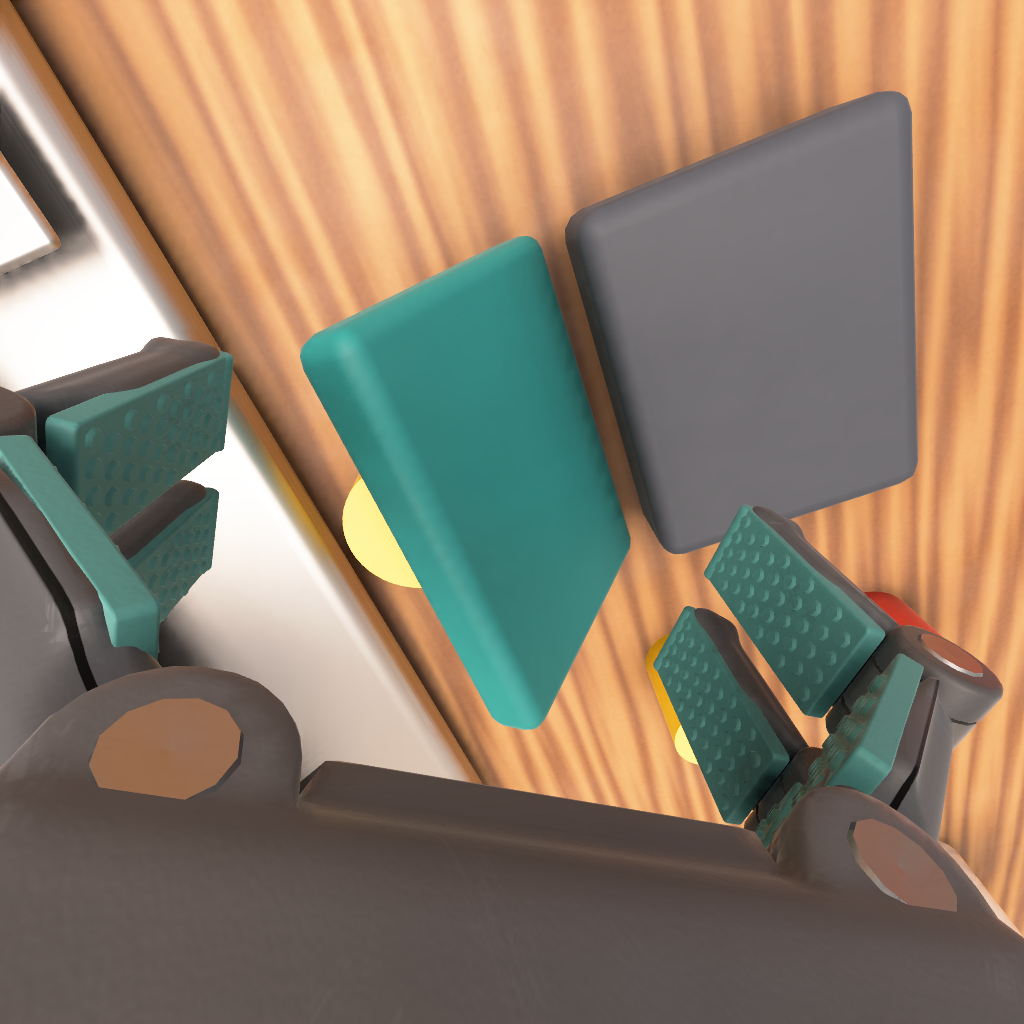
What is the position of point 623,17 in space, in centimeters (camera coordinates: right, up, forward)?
(3.5, 15.3, 17.2)

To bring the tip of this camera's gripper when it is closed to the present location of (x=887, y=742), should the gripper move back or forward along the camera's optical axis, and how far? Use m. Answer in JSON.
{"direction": "back", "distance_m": 0.066}

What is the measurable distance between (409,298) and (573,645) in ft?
0.40

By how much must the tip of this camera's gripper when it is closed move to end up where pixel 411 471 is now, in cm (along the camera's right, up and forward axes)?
(-1.5, 1.4, 0.1)

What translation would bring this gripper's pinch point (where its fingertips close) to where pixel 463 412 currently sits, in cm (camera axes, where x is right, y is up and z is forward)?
(-0.5, 3.1, 1.5)

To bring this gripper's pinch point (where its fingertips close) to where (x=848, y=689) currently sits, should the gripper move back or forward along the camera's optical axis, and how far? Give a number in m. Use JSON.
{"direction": "back", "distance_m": 0.033}

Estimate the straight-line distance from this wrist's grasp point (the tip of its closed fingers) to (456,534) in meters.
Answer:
0.01

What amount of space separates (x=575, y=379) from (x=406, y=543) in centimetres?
9.2

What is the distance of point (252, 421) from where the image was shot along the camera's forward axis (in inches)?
8.23

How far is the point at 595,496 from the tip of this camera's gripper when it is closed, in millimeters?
88

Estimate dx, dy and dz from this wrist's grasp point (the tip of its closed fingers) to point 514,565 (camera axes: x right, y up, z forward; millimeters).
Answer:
(9, -10, 32)

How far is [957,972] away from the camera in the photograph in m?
0.04

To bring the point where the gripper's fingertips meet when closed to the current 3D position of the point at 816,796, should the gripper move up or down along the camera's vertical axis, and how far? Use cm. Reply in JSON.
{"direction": "down", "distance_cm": 2.1}

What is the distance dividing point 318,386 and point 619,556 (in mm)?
139

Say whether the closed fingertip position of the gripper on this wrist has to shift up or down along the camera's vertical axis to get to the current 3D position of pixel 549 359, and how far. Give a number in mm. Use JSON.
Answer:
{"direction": "up", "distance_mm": 55}

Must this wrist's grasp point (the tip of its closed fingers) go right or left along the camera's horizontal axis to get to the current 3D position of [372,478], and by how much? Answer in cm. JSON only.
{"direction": "left", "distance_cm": 2.6}

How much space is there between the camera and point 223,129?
180mm

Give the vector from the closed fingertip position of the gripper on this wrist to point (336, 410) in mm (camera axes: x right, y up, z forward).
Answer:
(-32, 28, -3)

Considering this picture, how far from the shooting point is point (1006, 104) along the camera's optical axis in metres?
0.19

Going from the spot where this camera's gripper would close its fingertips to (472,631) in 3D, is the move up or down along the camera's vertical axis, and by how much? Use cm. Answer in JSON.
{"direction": "down", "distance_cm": 2.8}
